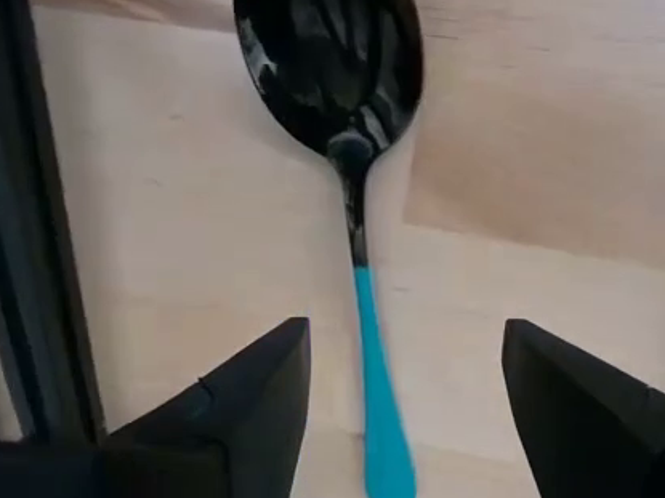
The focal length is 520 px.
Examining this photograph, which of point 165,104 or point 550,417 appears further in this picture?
point 165,104

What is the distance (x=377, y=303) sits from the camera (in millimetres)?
169

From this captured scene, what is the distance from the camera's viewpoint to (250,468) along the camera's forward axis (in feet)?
0.222

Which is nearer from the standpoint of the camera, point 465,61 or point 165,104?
point 465,61

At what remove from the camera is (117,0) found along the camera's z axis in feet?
0.454

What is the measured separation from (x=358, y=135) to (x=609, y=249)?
7.8cm

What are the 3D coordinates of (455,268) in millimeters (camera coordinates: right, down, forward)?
(38, 6, 156)

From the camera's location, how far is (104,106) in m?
0.154

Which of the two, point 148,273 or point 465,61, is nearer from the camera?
point 465,61

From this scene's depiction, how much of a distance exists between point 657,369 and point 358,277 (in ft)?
0.329

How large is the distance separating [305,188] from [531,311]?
79 millimetres

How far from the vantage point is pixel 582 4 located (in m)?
0.115

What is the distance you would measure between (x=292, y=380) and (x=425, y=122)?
0.265 feet

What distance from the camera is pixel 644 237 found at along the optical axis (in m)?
0.138

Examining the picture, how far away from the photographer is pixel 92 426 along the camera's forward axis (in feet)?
0.723

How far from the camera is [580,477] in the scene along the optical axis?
71 millimetres

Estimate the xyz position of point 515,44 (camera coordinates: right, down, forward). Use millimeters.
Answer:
(44, -49, 122)

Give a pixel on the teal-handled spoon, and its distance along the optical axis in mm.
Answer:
[354, 202], 145 mm
